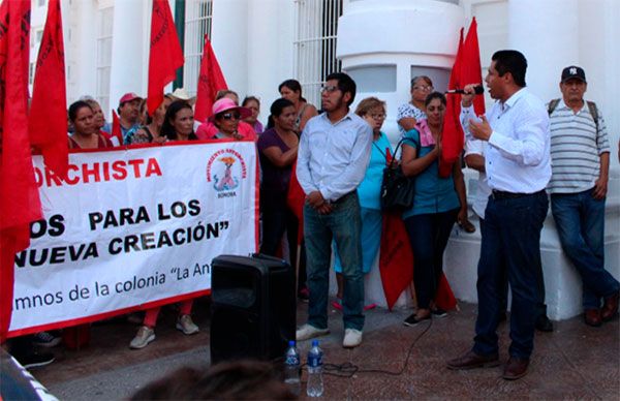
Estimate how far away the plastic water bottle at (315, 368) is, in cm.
452.7
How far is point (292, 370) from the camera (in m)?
4.54
